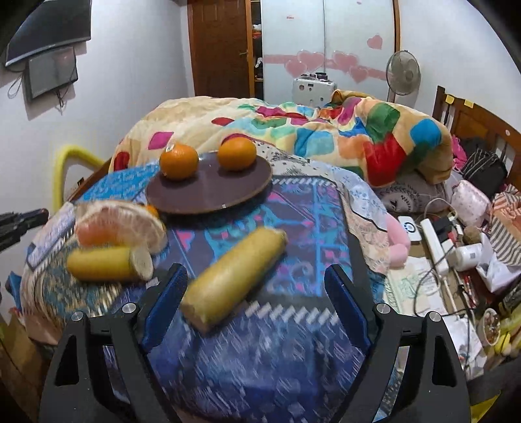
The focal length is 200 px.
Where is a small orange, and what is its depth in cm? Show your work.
Position in the image: (236, 153)
Edge pixels: (217, 153), (256, 153)
Size in pixels = 256 − 217 = 39 px
Actual size ≈ 6.2 cm
Depth = focal length × actual size ÷ size in pixels = 200 × 6.2 ÷ 39 = 31.8 cm
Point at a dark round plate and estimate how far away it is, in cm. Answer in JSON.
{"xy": [214, 188], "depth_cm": 28.9}
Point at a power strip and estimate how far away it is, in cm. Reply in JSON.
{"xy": [426, 224], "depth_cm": 41.3}
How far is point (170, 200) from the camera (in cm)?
26.5
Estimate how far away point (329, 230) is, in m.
0.217
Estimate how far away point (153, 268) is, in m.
0.184
